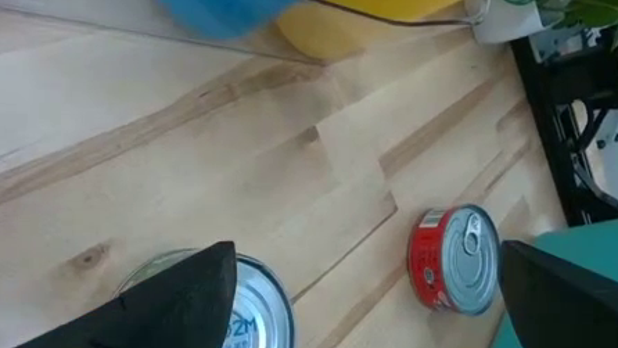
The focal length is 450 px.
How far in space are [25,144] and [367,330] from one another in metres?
0.23

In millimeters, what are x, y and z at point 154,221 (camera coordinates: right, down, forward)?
(-75, 23, 221)

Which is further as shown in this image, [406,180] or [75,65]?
[406,180]

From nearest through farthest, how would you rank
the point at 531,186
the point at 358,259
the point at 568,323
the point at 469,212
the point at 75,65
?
the point at 568,323 → the point at 75,65 → the point at 358,259 → the point at 469,212 → the point at 531,186

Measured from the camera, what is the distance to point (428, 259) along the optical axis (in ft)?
1.06

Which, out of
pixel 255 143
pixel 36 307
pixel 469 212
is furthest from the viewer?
pixel 469 212

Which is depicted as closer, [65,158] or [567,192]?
[65,158]

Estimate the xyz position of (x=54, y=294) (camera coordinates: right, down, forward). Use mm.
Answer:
(-106, 50, 190)

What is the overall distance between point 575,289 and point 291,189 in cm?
20.7

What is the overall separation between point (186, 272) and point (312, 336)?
0.20 meters

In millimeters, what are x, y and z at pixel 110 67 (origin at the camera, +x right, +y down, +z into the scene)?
(-93, -50, 216)

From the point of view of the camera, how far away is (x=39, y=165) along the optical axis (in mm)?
193

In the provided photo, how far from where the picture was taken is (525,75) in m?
0.50

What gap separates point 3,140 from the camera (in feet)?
0.61

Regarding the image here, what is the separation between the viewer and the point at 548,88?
1.627ft

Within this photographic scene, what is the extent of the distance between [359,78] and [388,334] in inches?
7.30

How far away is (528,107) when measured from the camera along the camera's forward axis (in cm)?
51.1

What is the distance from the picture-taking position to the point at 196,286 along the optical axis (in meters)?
0.08

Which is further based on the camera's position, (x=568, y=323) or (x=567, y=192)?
(x=567, y=192)

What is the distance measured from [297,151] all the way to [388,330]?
14.4cm

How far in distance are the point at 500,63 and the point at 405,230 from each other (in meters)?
0.25

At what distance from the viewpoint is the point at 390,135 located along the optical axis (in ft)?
1.12

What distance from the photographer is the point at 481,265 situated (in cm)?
35.0
